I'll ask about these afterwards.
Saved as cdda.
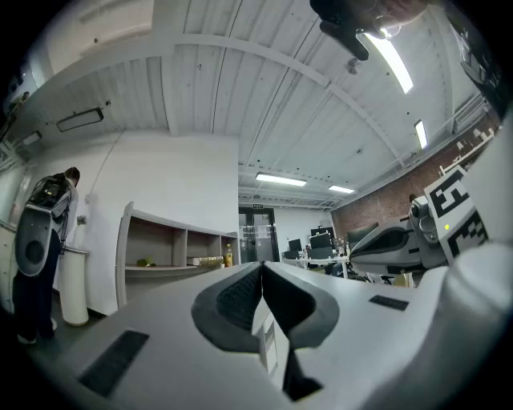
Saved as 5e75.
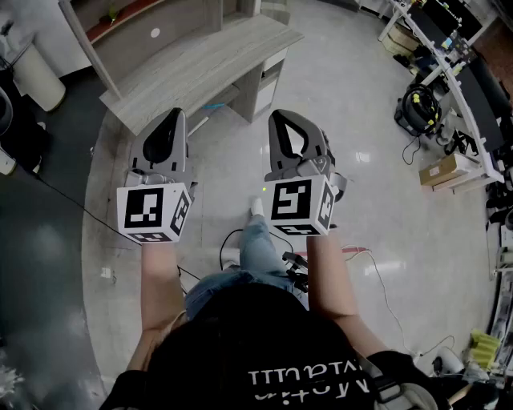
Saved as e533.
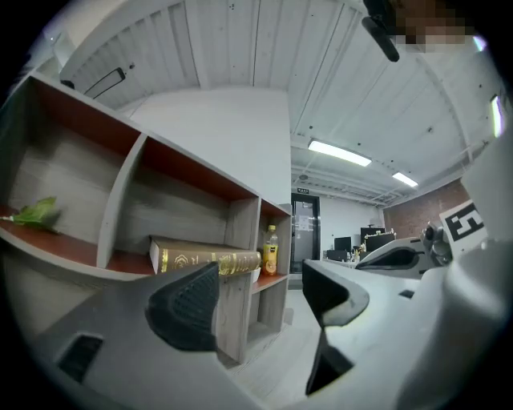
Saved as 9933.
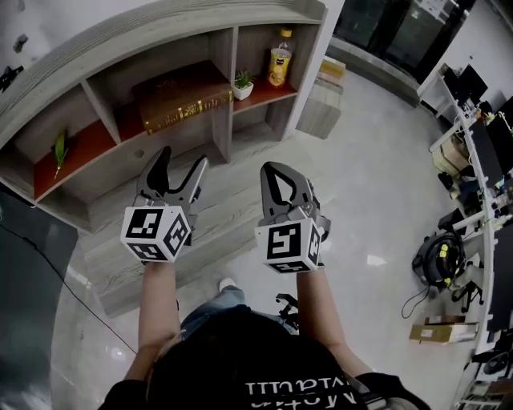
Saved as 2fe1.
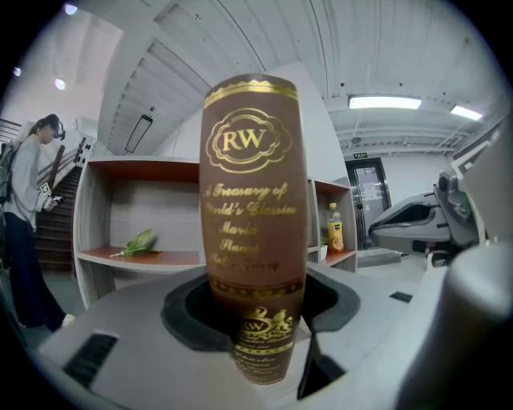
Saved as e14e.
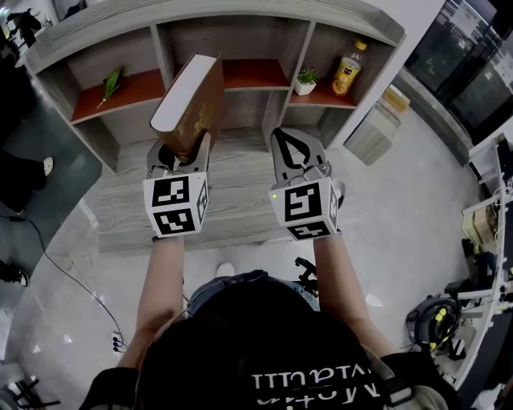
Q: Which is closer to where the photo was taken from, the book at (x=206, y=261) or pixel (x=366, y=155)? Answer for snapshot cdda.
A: book at (x=206, y=261)
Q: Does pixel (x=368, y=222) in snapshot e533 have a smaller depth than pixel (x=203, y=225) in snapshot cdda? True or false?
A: False
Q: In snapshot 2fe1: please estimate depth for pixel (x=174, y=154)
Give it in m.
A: 1.52
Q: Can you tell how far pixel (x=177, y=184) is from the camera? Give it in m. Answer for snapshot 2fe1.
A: 0.32
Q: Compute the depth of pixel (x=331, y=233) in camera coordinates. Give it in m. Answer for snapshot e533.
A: 3.27
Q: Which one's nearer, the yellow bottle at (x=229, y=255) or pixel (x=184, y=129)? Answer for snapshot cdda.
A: yellow bottle at (x=229, y=255)
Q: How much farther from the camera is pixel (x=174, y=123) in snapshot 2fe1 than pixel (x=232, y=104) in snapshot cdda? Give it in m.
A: 0.31
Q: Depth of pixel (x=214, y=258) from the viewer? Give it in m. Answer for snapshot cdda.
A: 0.73
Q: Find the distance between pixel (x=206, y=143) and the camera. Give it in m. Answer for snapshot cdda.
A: 1.58
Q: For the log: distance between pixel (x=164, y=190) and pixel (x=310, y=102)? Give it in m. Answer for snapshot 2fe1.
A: 1.09
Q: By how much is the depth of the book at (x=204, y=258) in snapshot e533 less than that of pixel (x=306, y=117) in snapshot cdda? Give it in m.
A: 1.40
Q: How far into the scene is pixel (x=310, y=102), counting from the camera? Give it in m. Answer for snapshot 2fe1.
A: 0.72
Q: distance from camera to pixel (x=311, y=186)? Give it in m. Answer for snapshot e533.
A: 3.33
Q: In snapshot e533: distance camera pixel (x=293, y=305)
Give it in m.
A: 1.79
